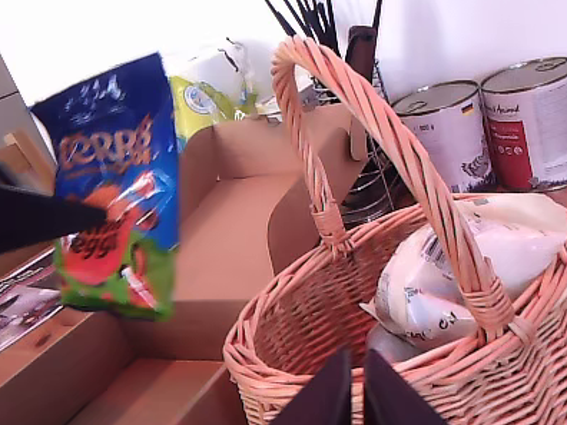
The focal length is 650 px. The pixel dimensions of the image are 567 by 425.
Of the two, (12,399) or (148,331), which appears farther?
(148,331)

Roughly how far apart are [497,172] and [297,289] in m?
0.352

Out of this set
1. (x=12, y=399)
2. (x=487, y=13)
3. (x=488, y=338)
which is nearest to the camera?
(x=488, y=338)

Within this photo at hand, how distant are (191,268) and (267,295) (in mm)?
191

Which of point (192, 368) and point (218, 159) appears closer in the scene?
point (192, 368)

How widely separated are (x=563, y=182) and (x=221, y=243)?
35.6 cm

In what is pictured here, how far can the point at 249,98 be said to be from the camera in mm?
894

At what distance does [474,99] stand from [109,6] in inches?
21.83

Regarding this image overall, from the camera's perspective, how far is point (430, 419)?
9.6cm

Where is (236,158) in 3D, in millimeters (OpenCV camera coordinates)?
(-51, -61, 735)

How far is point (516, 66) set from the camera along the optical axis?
27.02 inches

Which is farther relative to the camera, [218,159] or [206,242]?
[218,159]

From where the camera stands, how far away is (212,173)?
0.738 meters

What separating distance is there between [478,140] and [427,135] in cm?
5.5

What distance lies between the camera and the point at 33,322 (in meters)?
0.790

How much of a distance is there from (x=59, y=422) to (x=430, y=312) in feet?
1.266

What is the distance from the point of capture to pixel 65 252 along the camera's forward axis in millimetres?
408

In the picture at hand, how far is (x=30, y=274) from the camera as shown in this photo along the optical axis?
953 millimetres

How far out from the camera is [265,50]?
85.2cm

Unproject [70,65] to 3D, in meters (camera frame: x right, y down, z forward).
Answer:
(-0.324, -0.226, 1.046)

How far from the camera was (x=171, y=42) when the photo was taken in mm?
924

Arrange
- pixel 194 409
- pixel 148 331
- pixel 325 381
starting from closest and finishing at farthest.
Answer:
pixel 325 381 < pixel 194 409 < pixel 148 331

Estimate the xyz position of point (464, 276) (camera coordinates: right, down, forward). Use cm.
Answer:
(7.9, 2.8, 27.6)
